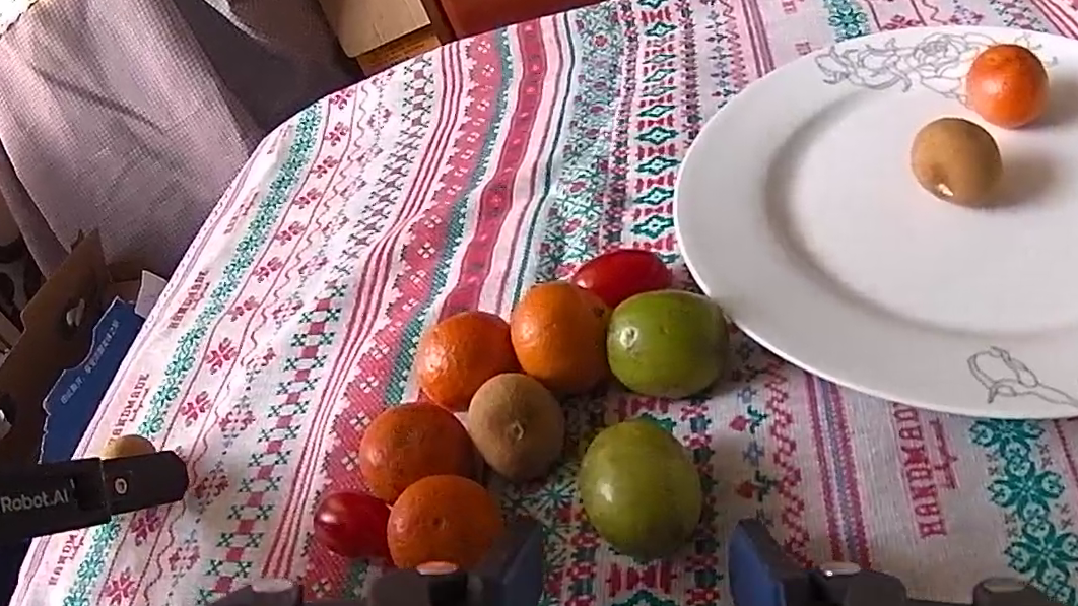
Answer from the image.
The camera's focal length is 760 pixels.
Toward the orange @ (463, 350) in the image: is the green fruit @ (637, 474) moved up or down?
up
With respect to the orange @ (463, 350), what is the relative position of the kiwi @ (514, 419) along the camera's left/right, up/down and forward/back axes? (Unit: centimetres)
right by 1.7cm, then down by 1.8cm, then back by 1.5cm
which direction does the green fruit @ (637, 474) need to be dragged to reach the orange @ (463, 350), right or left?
left
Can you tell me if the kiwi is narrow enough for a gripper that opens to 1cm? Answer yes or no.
no
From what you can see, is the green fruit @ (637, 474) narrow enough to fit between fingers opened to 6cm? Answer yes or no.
yes
